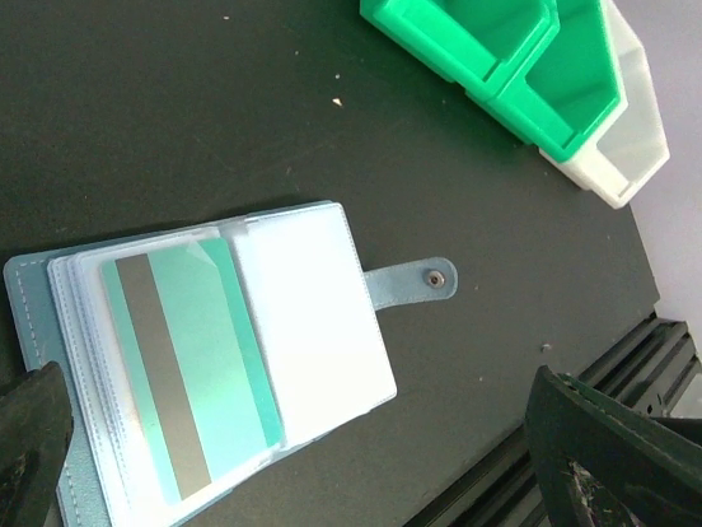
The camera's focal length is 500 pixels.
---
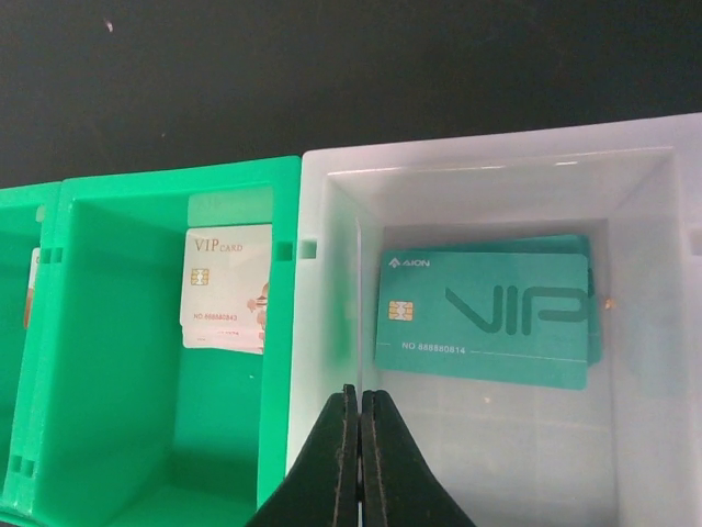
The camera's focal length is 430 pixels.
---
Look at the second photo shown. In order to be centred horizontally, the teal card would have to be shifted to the left.
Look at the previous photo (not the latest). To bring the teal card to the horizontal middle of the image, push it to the right.
